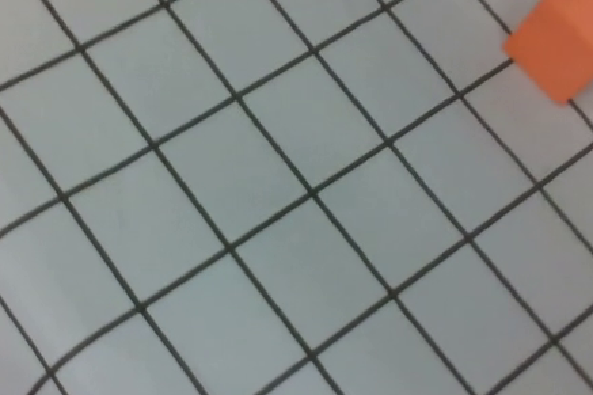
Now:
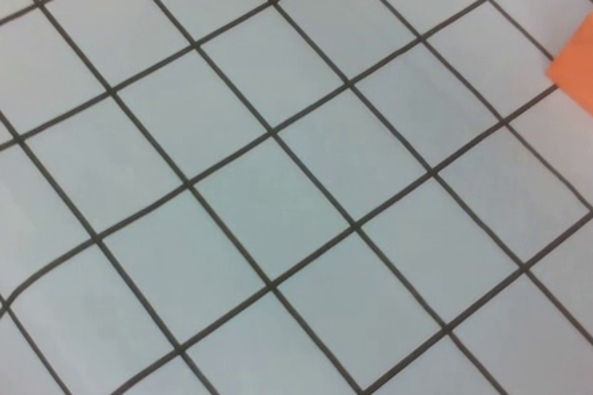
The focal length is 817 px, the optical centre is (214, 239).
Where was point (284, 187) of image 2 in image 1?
[246, 152]
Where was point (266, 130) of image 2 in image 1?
[231, 95]
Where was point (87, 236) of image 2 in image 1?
[54, 195]
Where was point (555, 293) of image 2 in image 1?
[496, 262]
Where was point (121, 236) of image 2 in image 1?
[87, 196]
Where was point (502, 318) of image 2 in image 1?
[445, 284]
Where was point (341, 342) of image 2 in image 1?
[293, 304]
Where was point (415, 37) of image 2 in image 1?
[380, 5]
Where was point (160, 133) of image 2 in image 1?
[128, 94]
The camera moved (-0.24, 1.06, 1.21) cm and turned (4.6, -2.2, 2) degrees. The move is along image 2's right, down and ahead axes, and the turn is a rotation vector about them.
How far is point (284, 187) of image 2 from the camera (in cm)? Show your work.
Match in image 1: (246, 152)
Lens distortion: small
With the camera's turn undone = (246, 152) rotated by (-4.6, 2.2, -2) degrees = (275, 216)
Disparity in y = 216 − 187 = 29 px
Pixels from centre = 216 − 239 = -23 px
Depth = (focal length × move down − pixels from centre × move ahead) / disparity = (817 × 1.06 − (-23) × 1.21) / 29 = (866.02 − (-27.83)) / 29 = 893.85 / 29 = 30.8 cm
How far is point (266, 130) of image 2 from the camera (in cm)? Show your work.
Match in image 1: (231, 95)
Lens distortion: small
With the camera's turn undone = (231, 95) rotated by (-4.6, 2.2, -2) degrees = (258, 161)
Disparity in y = 161 − 130 = 31 px
Pixels from centre = 161 − 239 = -78 px
Depth = (focal length × move down − pixels from centre × move ahead) / disparity = (817 × 1.06 − (-78) × 1.21) / 31 = (866.02 − (-94.38)) / 31 = 960.4 / 31 = 31.0 cm
